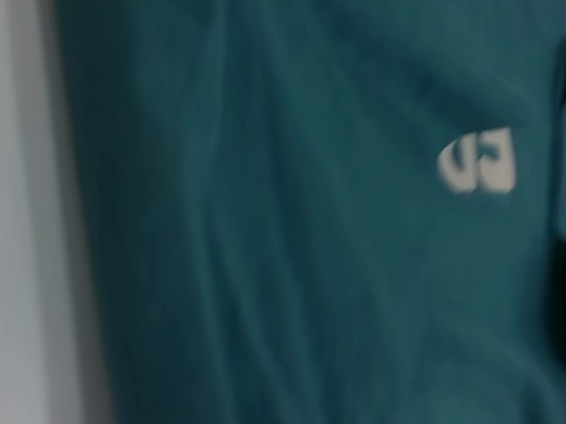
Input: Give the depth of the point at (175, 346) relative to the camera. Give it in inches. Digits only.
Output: 7.8
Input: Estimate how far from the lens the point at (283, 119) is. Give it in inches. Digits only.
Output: 9.6
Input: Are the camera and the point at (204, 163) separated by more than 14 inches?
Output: No
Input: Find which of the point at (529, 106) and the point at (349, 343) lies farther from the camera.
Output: point at (529, 106)
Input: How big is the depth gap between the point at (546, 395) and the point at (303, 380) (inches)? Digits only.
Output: 5.5
